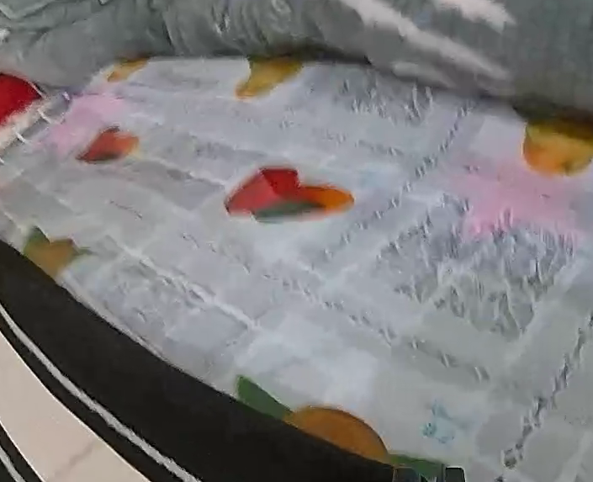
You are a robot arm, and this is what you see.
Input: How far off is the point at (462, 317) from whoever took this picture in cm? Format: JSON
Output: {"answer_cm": 20.0}
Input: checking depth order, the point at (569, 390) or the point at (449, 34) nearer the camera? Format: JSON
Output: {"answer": "point at (569, 390)"}
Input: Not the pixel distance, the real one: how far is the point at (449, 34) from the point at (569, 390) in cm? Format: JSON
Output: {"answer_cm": 20.9}
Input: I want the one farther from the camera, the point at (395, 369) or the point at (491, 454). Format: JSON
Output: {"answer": "point at (395, 369)"}
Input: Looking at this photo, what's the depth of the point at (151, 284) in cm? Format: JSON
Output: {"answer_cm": 26.8}
